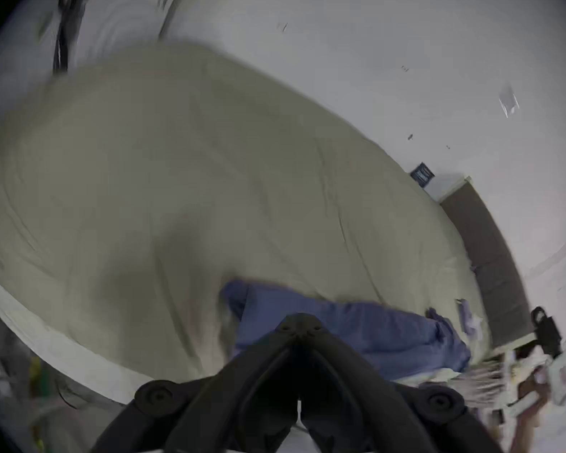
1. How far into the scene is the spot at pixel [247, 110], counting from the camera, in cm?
Looks like 43.8 cm.
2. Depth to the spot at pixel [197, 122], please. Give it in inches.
I'd estimate 13.1 in.
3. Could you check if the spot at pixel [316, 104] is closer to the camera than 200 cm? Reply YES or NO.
YES.
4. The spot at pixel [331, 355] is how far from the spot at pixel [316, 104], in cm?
Around 98.9 cm, point to point.
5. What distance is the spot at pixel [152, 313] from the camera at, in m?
Somewhere near 0.161 m.
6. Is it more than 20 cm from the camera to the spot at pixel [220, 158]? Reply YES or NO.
YES.
